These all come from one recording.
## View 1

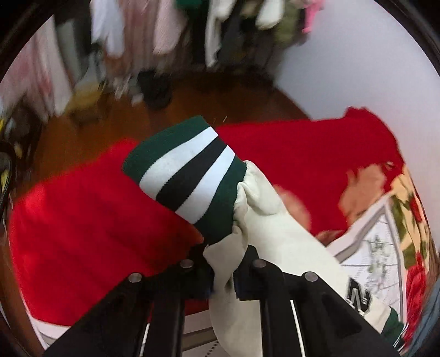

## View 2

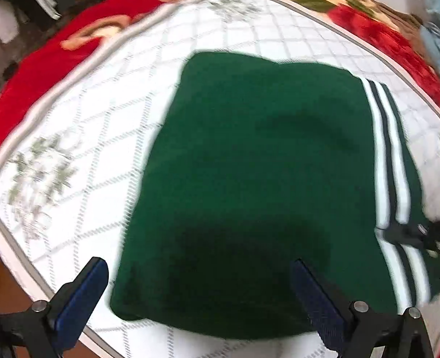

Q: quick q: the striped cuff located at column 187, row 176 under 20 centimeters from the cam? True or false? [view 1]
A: True.
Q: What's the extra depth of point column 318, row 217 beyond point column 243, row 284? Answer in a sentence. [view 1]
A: Subtracting the depth of point column 243, row 284 from that of point column 318, row 217 gives 18.2 centimeters.
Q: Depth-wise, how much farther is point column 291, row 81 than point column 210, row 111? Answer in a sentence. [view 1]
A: Point column 291, row 81 is more remote from the camera than point column 210, row 111 by 20.4 centimeters.
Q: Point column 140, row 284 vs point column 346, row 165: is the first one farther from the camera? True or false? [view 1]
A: False.
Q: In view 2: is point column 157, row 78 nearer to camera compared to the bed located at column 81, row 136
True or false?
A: False.
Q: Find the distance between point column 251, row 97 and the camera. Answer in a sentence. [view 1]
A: The camera is separated from point column 251, row 97 by 118.9 centimeters.
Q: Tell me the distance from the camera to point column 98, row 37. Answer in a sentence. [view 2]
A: Measured from the camera, point column 98, row 37 is 34.8 centimeters away.
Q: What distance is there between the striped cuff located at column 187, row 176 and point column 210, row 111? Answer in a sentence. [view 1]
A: The vector from the striped cuff located at column 187, row 176 to point column 210, row 111 has a length of 105.4 centimeters.
